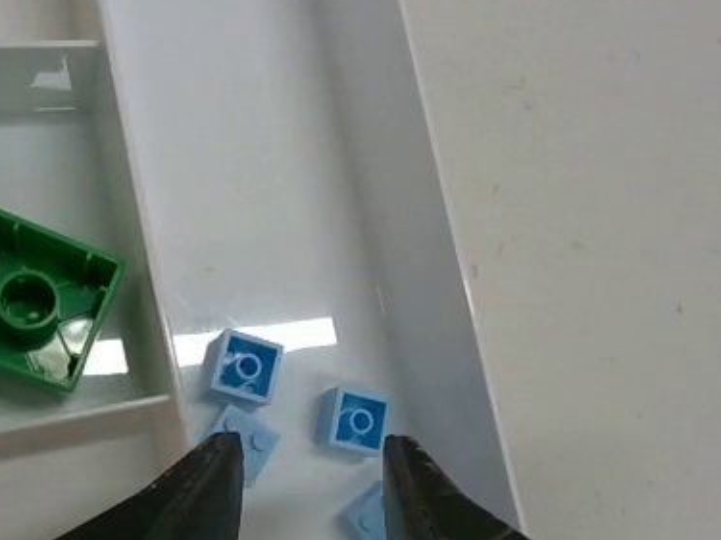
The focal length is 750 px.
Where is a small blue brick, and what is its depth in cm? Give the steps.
Location: (354, 414)
Endpoints: (322, 414), (384, 426)
Span in pixels = sqrt((384 - 322)^2 + (426 - 414)^2) = 63 px
Actual span ≈ 1.8 cm
Distance = focal length * actual span / span in pixels = 750 * 1.8 / 63 = 21.4 cm
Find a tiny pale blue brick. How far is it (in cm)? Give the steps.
Location: (243, 362)
Endpoints: (208, 357), (277, 374)
Span in pixels = sqrt((277 - 208)^2 + (374 - 357)^2) = 71 px
Actual span ≈ 1.8 cm
Distance = focal length * actual span / span in pixels = 750 * 1.8 / 71 = 19.0 cm
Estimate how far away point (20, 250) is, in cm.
16.3
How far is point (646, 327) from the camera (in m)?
0.26
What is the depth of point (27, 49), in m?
0.16
